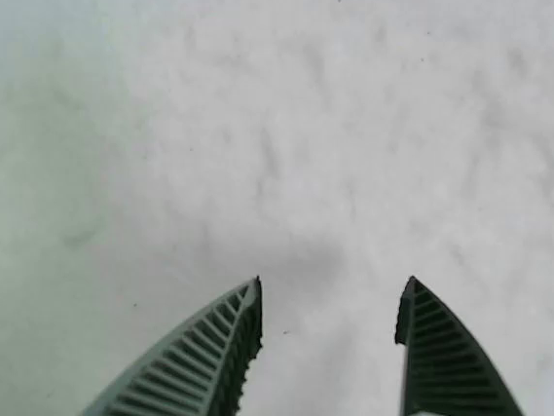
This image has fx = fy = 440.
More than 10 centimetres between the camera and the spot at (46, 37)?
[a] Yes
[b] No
[a]
